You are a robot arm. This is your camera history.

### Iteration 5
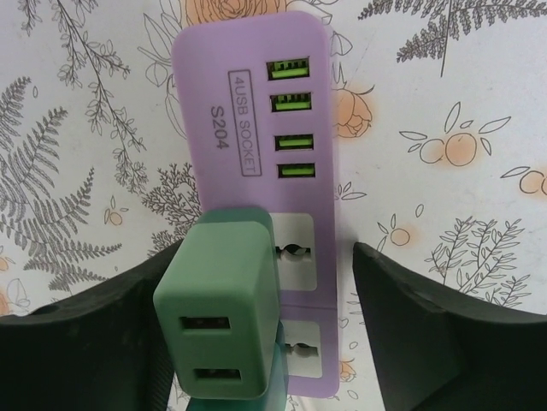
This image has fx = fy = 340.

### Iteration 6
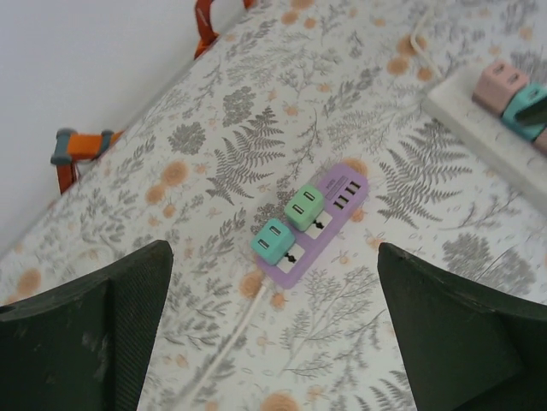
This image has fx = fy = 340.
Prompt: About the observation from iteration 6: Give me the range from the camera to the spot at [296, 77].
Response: 503mm

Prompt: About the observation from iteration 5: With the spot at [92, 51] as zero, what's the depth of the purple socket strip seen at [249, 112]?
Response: -33mm

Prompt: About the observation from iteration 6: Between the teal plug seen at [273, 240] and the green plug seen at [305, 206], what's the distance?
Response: 48mm

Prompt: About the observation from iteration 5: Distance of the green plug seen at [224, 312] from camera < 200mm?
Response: Yep

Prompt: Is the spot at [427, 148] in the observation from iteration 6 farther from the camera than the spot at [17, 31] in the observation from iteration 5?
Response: Yep

